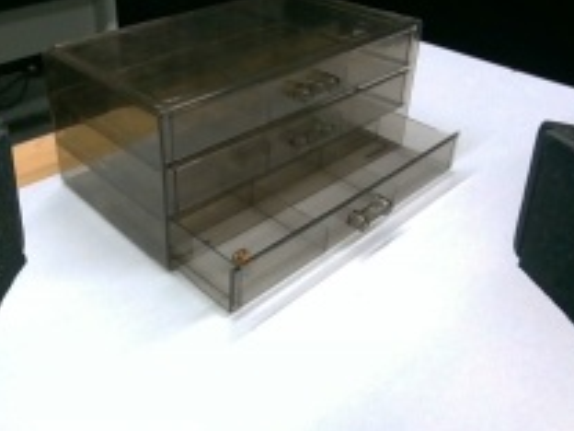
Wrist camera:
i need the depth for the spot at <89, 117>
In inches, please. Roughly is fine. About 14 in.
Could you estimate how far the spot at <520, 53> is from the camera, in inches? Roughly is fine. It's 37 in away.
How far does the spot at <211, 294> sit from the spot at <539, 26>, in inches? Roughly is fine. Roughly 30 in in a straight line.
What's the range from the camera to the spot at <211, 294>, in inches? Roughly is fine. Somewhere near 13 in.
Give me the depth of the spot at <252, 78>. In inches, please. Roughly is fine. Estimated at 13 in.
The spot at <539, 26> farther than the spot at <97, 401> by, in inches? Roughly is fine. Roughly 24 in farther from the camera.
